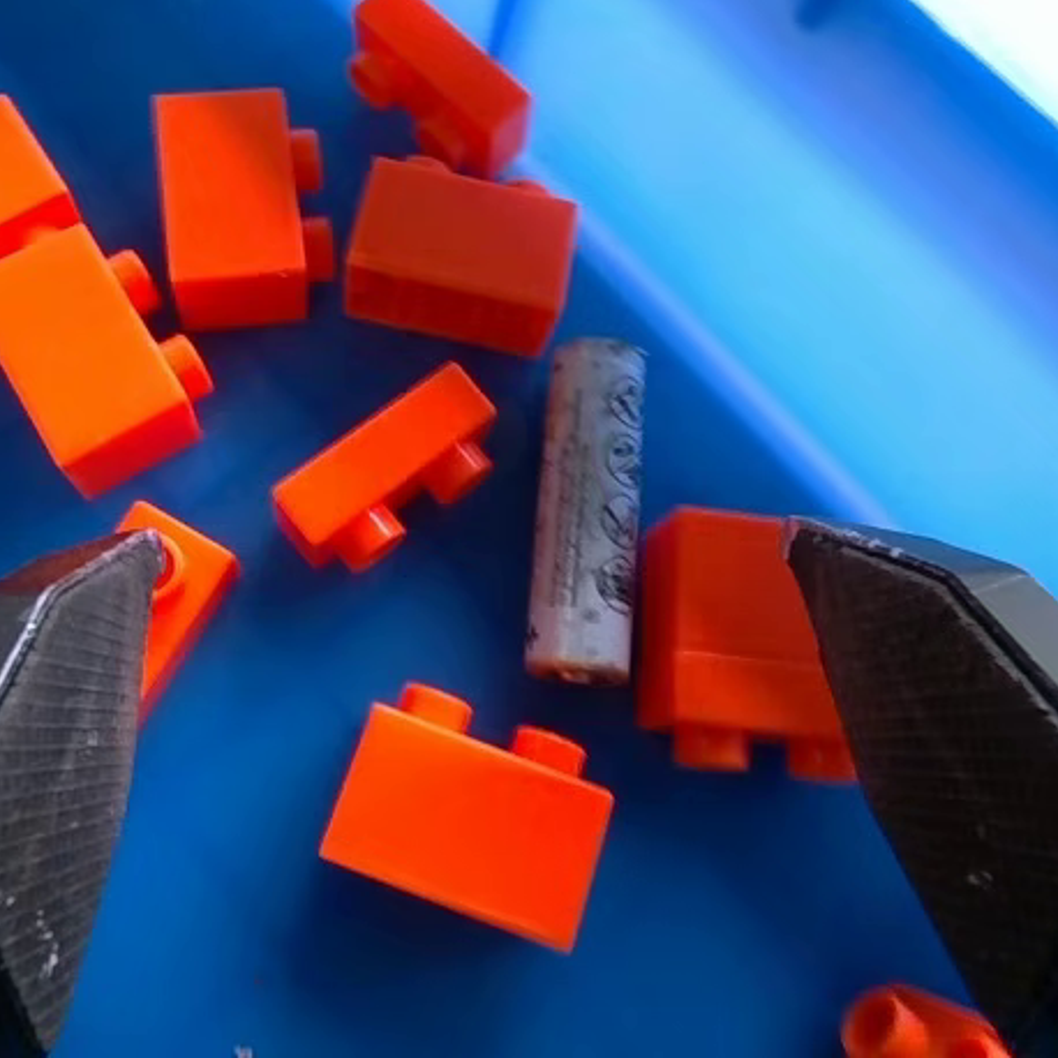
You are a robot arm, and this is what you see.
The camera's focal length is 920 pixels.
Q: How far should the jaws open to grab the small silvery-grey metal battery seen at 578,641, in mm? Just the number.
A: 13
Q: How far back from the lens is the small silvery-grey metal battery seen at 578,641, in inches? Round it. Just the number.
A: 5
